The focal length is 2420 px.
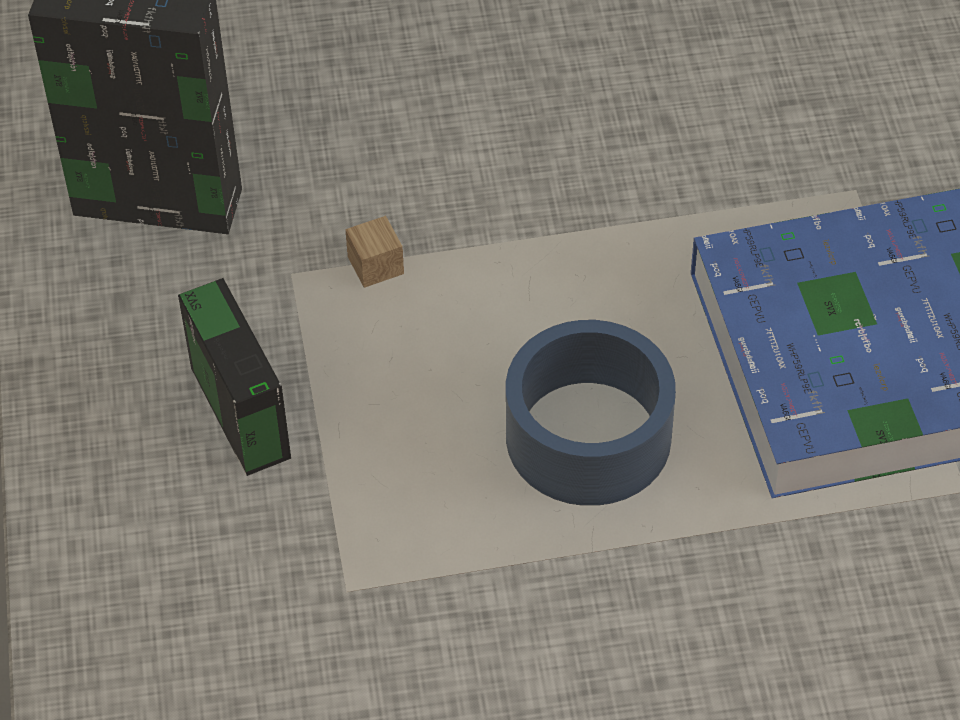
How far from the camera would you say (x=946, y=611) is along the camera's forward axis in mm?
1304

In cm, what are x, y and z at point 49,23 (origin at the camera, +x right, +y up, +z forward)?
(-23.9, 18.7, 134.5)

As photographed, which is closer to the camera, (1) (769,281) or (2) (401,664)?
(2) (401,664)

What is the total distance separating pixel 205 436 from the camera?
1380mm

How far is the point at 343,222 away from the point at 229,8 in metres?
0.20

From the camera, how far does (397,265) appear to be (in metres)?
1.44

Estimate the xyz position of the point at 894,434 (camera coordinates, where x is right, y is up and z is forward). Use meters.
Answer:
(0.228, -0.041, 1.332)

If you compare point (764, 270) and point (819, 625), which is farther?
point (764, 270)

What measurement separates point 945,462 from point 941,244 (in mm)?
136

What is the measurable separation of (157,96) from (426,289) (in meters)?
0.20

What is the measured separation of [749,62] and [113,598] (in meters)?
0.54

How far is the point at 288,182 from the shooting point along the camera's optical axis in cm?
149.4

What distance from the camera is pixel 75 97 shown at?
54.78 inches

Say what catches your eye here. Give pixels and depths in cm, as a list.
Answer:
- box [140,110]: 139.1 cm

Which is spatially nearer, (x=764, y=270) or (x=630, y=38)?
(x=764, y=270)

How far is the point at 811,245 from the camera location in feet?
4.64

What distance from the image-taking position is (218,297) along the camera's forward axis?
1350mm

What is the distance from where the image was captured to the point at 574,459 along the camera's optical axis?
1.31 meters
